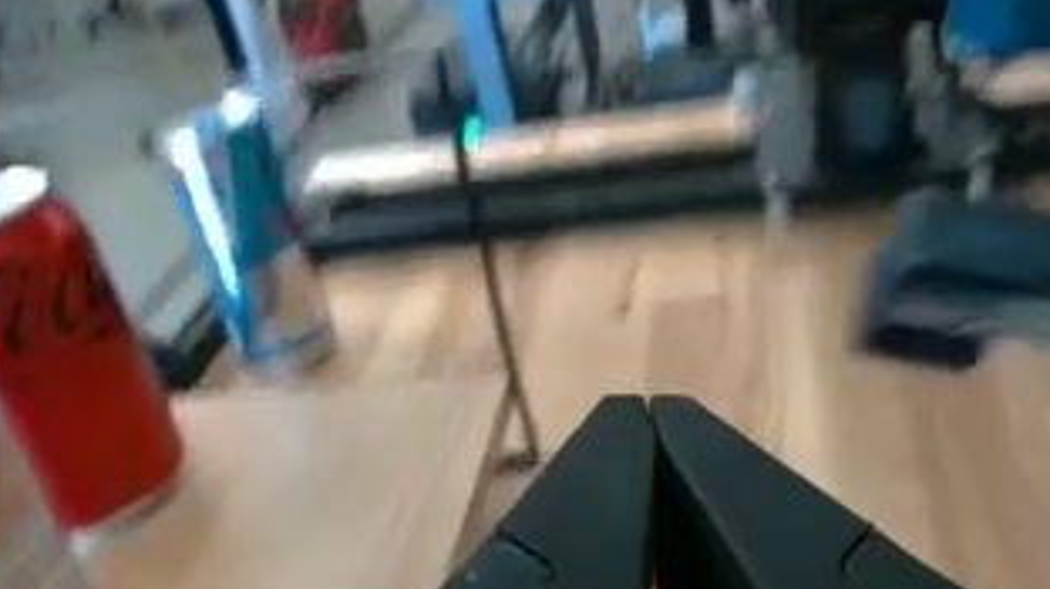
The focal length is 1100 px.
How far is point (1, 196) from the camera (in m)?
0.374
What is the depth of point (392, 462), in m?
0.407
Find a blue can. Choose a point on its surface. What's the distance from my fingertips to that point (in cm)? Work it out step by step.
Where the fingertips would meet: at (653, 451), depth ≈ 11.0 cm
Blue can: at (220, 146), depth ≈ 52.6 cm
Ahead = object depth - fingertip depth = 52.6 - 11.0 = 41.6 cm
Right of the fingertips ≈ -17.0 cm
Down from the fingertips ≈ -7.4 cm
Distance = √(ahead² + right² + down²) = √(41.6² + (-17.0)² + (-7.4)²) = 45.5 cm
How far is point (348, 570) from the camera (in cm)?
35.7
